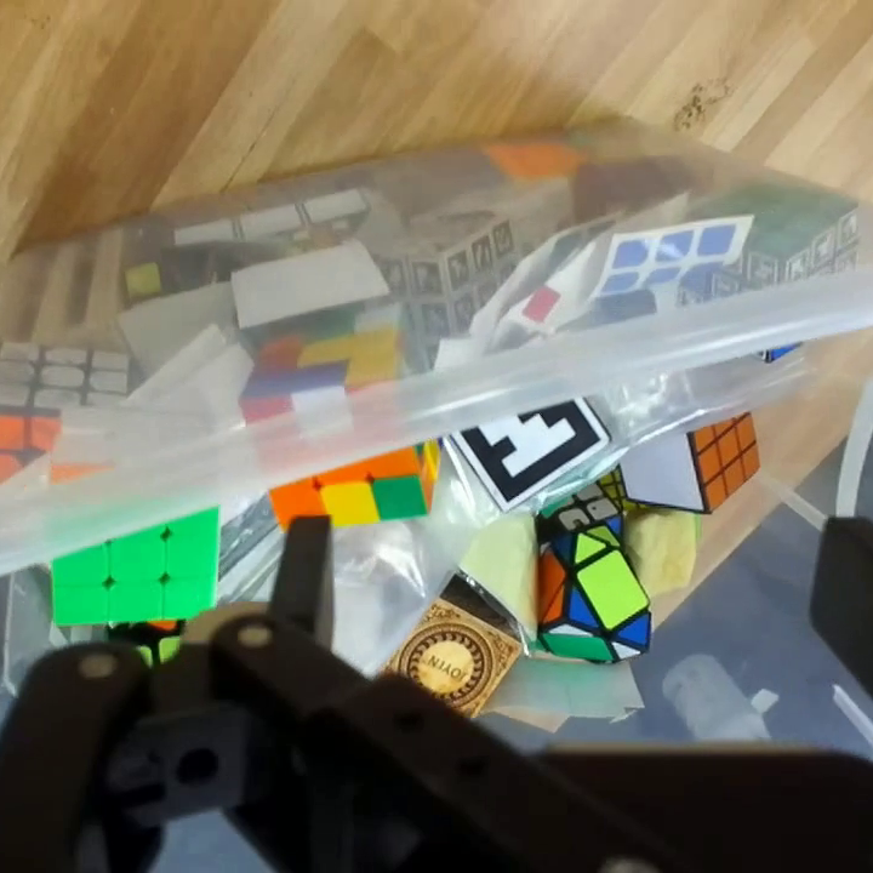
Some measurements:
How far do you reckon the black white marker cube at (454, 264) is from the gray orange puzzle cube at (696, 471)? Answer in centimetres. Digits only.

19.1

